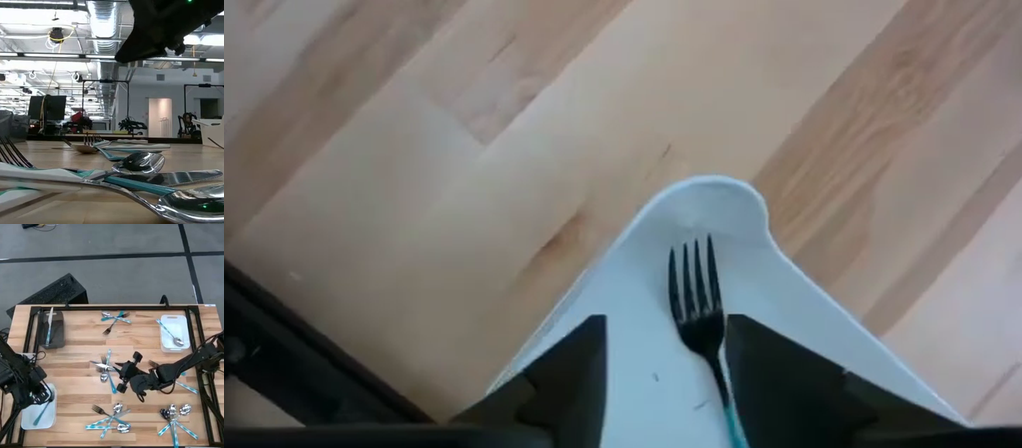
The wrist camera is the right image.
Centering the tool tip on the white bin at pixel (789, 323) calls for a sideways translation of 68 mm to the right.
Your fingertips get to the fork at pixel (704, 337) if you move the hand 26 mm to the right, 53 mm down and 92 mm forward.
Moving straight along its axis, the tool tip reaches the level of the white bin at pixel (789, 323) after 97 mm.
